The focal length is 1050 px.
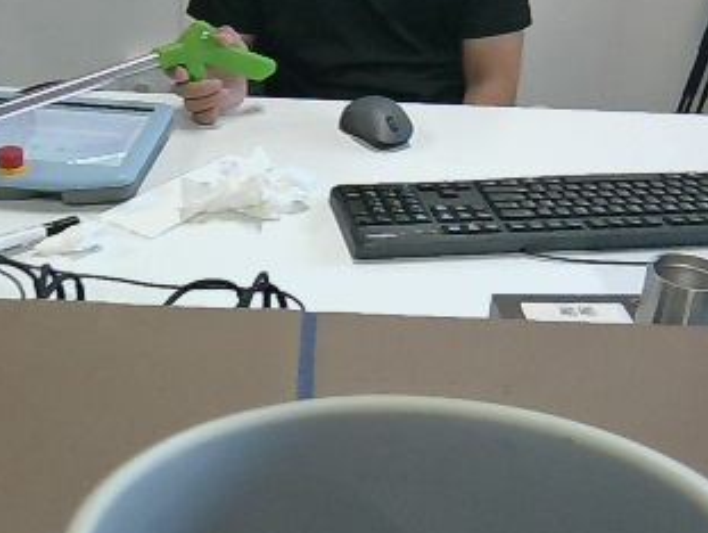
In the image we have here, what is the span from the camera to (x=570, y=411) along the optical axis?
2.089ft

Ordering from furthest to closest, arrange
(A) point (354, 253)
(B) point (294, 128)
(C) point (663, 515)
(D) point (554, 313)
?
(B) point (294, 128) → (A) point (354, 253) → (D) point (554, 313) → (C) point (663, 515)

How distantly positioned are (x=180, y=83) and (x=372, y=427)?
1104 mm

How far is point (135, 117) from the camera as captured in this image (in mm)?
1195

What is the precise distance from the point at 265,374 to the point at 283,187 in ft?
1.564

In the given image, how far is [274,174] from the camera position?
111.2cm

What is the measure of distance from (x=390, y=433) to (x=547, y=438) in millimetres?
26

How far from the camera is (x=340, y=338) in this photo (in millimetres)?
689

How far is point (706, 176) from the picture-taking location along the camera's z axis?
3.854ft

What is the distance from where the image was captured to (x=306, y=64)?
5.087 ft

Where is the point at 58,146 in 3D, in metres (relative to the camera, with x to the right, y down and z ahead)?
(-0.315, -0.127, 1.108)

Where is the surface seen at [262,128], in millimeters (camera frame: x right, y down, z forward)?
(-110, -165, 1266)

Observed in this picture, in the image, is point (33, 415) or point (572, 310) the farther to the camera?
point (572, 310)

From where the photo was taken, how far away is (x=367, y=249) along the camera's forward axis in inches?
39.17

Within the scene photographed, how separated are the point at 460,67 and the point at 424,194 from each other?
53.8cm

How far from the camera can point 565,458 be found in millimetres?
172

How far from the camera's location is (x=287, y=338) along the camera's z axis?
68.3 cm

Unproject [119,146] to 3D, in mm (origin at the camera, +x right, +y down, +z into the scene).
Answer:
(-251, -128, 1118)

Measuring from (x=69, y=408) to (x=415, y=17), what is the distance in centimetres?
105.3

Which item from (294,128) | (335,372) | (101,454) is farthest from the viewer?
(294,128)

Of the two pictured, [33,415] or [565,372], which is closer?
[33,415]

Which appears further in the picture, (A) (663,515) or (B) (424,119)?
(B) (424,119)

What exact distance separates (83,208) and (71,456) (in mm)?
518
